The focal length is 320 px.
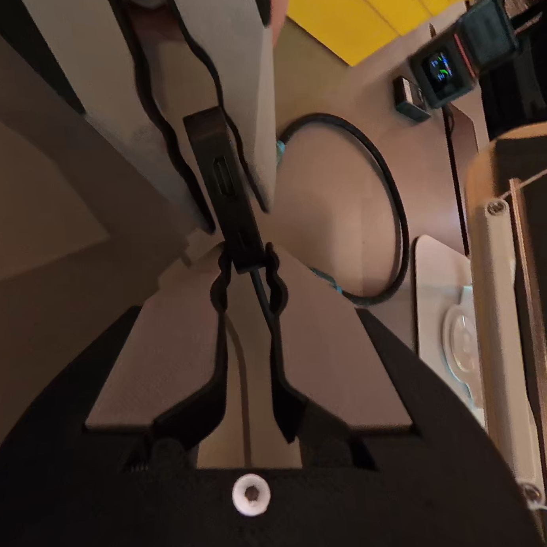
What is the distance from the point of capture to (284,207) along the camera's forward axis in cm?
24.1

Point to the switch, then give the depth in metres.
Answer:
(219, 176), 0.107 metres

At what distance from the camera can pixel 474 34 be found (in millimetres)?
419

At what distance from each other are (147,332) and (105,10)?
0.10 meters

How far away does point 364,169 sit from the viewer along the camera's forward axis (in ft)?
1.05

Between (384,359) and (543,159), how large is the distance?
0.913 feet

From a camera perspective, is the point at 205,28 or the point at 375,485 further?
the point at 205,28

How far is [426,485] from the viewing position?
0.06m

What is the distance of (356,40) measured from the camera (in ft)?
0.98

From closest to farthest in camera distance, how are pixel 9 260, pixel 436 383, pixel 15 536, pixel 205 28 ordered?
pixel 15 536
pixel 436 383
pixel 205 28
pixel 9 260

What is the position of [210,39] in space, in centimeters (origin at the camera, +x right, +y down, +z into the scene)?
(-2.1, -7.7, 10.4)

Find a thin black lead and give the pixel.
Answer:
(260,297)

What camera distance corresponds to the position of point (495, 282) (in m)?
0.24

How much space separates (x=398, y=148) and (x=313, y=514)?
0.39 meters

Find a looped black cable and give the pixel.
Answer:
(392, 192)

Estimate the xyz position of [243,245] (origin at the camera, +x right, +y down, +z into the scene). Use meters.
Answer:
(-0.012, -0.010, 0.119)

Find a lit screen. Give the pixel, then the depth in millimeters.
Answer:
(439, 73), 414 millimeters

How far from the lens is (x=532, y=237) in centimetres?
25.3

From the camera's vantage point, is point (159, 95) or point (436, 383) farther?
point (159, 95)

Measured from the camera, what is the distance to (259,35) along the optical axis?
0.10 meters

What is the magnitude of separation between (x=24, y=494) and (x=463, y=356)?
1.329ft
